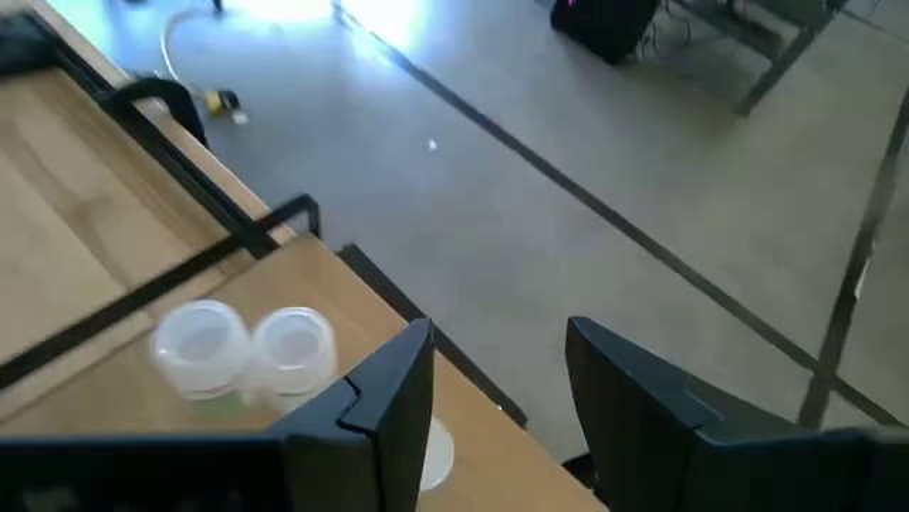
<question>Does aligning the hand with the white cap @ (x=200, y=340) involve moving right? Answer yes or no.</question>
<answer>no</answer>
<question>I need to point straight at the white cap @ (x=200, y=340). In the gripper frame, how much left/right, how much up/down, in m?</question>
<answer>0.112 left and 0.037 down</answer>
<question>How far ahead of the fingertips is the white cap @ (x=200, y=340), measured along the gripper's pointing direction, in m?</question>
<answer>0.058</answer>
